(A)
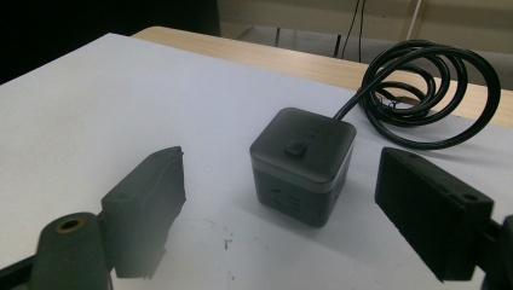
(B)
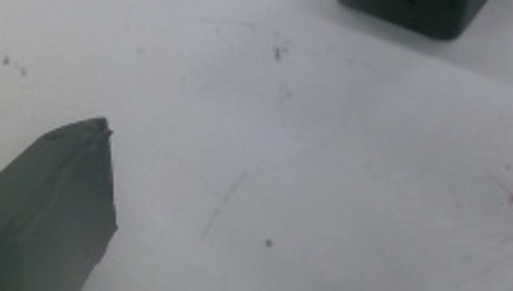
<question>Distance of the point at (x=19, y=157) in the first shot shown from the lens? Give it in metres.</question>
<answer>Looks like 0.284 metres.</answer>
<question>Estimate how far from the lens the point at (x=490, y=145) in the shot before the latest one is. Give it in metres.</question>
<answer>I'd say 0.234 metres.</answer>
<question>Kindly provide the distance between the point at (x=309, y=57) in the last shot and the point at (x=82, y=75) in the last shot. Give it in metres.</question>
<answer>It's about 0.093 metres.</answer>
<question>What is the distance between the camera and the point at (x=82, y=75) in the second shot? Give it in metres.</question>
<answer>It's about 0.220 metres away.</answer>
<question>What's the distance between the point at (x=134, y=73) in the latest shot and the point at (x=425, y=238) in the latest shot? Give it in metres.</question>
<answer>It's about 0.129 metres.</answer>
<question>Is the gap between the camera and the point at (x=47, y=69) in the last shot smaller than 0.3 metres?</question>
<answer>Yes</answer>
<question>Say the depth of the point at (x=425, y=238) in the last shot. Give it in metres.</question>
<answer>Somewhere near 0.160 metres.</answer>
